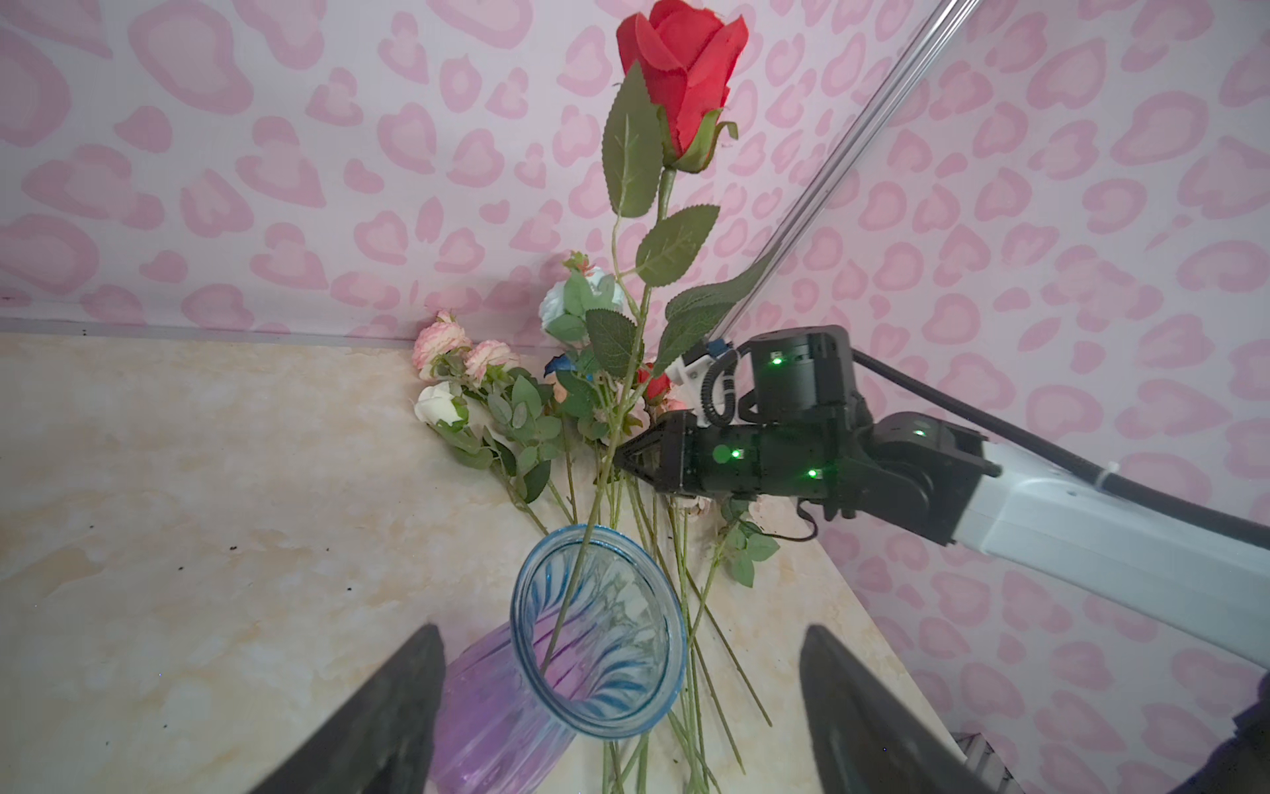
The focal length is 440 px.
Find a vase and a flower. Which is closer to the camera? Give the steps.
Vase: at (513, 715), depth ≈ 26.3 cm
Flower: at (491, 354), depth ≈ 57.4 cm
Depths: 26.3 < 57.4
Closer: vase
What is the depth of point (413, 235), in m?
0.53
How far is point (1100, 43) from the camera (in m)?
0.53
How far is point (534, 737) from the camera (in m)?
0.26
